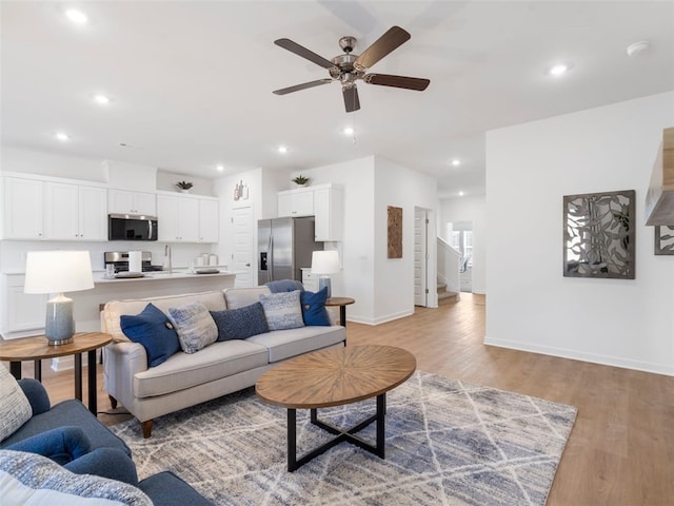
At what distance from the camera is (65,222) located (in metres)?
5.48

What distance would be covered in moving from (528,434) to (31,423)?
2774 millimetres

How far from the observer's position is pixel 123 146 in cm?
519

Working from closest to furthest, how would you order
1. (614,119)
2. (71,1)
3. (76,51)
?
1. (71,1)
2. (76,51)
3. (614,119)

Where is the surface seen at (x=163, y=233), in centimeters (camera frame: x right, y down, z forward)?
(-330, -37, 661)

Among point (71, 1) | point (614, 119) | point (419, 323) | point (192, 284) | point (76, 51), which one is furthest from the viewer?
point (419, 323)

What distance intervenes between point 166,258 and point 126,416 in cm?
476

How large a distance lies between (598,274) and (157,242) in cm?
704

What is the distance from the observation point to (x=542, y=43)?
8.51ft

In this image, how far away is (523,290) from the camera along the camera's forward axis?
4246 mm

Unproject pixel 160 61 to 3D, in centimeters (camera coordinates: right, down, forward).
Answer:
(-145, -157, 285)

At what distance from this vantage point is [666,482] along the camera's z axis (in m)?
1.86

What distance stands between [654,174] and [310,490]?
1.93 m

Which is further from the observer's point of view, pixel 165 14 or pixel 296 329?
pixel 296 329

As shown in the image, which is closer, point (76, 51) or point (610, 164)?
point (76, 51)

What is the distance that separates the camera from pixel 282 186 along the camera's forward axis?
685cm

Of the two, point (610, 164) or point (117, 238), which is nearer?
point (610, 164)

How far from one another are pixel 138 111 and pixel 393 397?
4.01m

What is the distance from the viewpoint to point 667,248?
3.38 meters

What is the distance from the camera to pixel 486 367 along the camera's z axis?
3.64 meters

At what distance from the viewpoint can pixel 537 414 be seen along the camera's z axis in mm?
2586

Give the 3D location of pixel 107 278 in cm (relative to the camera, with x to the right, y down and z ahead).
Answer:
(-266, 30, 402)

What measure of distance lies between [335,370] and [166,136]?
419 cm
